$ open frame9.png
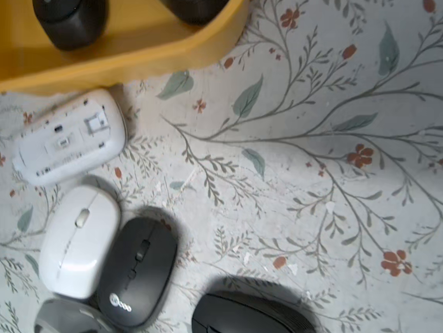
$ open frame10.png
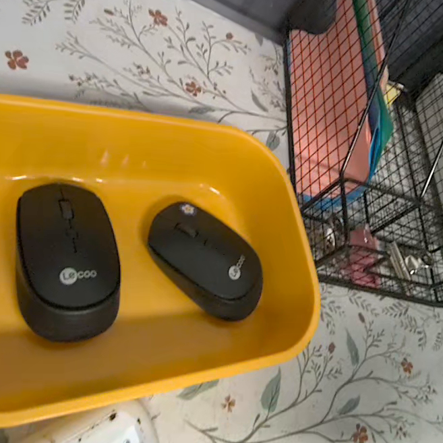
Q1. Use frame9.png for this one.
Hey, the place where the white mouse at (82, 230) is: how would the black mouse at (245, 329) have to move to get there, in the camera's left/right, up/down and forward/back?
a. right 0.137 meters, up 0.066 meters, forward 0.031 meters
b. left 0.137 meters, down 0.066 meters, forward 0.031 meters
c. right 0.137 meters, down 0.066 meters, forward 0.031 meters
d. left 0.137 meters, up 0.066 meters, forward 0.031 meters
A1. d

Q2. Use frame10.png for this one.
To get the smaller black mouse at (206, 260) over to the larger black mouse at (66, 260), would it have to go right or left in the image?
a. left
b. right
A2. a

